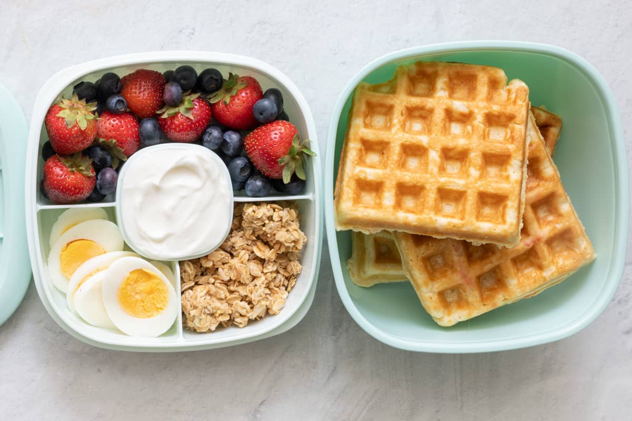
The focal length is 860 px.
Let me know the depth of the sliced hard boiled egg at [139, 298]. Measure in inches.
19.9 in

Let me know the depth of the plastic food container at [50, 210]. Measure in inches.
20.4 in

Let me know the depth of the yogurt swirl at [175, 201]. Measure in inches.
19.5 in

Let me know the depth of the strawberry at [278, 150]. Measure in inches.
19.4 in

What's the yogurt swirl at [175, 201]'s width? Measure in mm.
68 mm

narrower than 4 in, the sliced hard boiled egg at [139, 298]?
Yes

